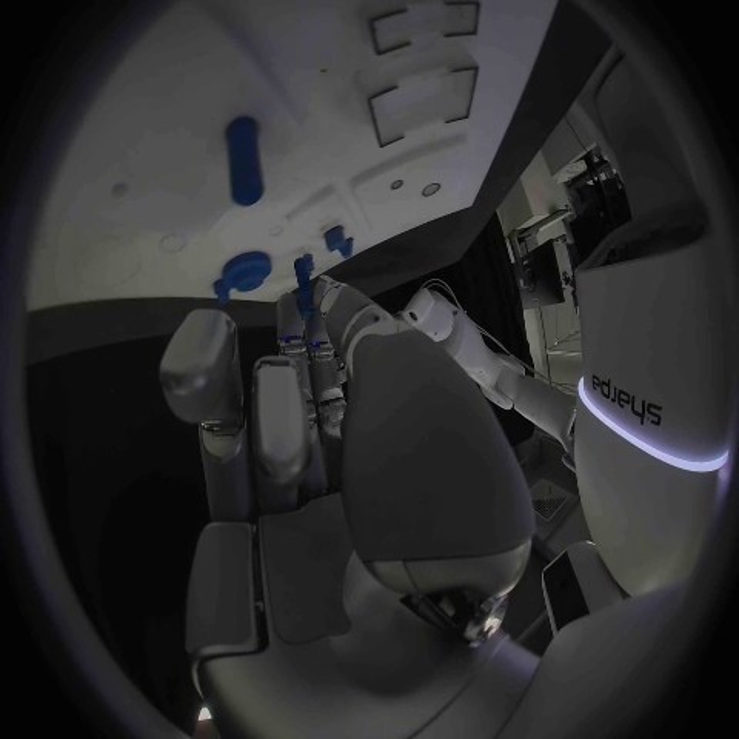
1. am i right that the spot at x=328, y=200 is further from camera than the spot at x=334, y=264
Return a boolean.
False
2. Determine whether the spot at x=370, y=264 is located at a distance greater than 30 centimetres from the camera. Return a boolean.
True
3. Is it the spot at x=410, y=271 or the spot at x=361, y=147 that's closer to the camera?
The spot at x=361, y=147.
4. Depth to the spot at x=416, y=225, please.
29.4 centimetres.
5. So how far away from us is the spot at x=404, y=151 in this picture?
13.7 centimetres.
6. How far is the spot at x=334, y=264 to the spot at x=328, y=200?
16.3 centimetres.
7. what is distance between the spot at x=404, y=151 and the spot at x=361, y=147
3.8 centimetres.
